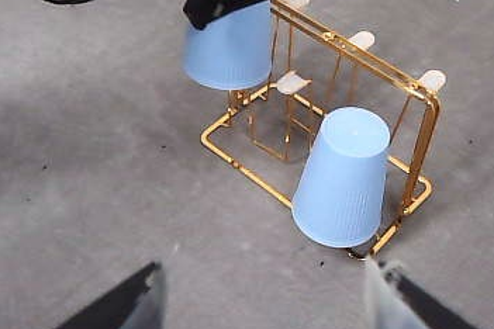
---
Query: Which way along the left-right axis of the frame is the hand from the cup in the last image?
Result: Left
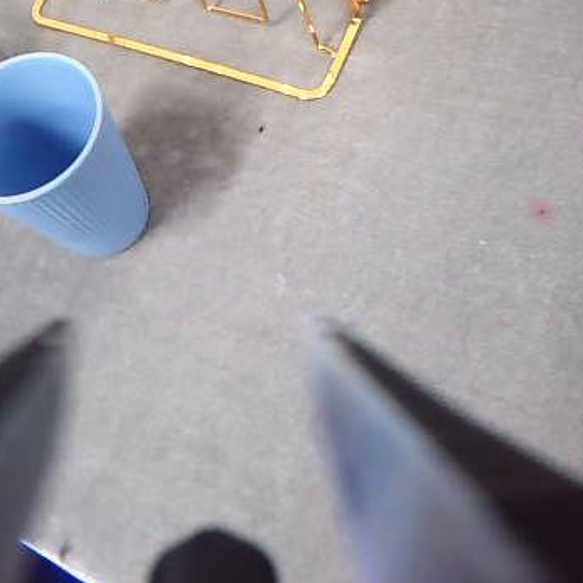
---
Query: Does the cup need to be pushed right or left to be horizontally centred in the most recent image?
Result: Right
